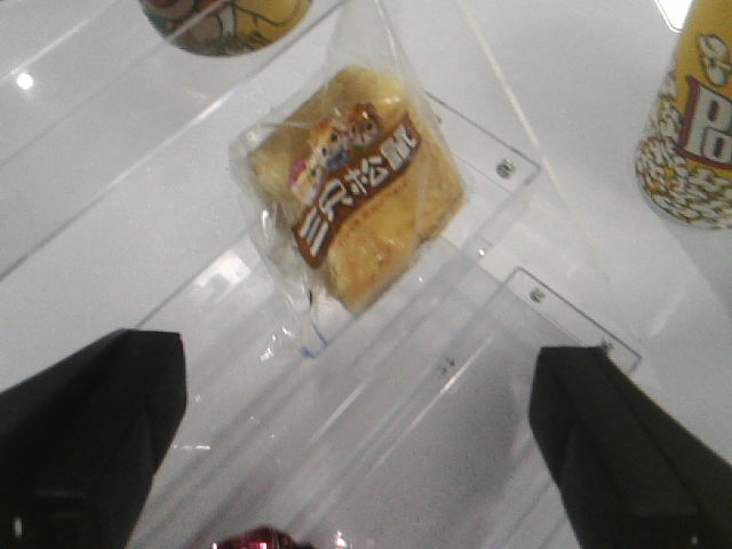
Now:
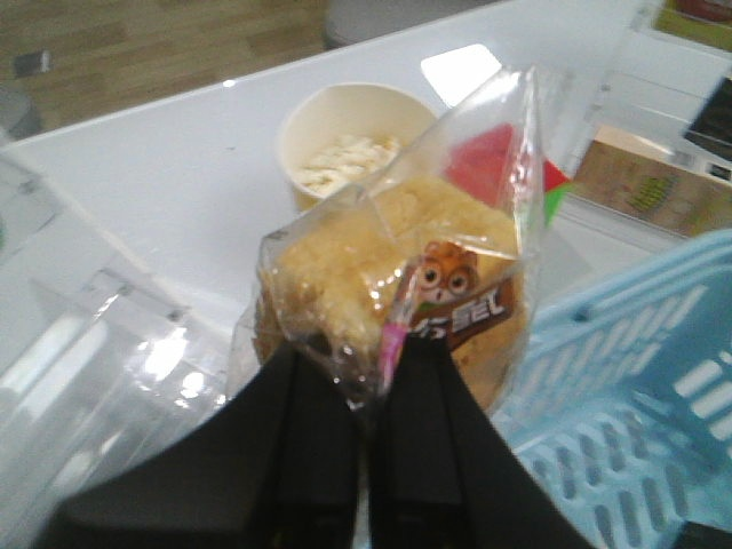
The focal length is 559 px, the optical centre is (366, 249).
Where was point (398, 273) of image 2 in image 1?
moved
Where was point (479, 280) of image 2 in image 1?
moved
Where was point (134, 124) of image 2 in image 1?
out of view
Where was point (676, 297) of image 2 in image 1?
out of view
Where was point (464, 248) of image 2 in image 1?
moved
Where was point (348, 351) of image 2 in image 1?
moved
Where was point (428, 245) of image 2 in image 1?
moved
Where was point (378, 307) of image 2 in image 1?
moved
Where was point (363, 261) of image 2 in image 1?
moved
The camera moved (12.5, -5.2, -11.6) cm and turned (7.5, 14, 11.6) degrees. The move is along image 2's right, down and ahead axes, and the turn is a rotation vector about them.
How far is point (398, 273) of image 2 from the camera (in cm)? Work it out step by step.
Match in image 1: it moved, so can't triangulate
Depth ≈ 10.8 cm
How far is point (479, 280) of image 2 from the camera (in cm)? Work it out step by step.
Match in image 1: it moved, so can't triangulate
Depth ≈ 11.5 cm
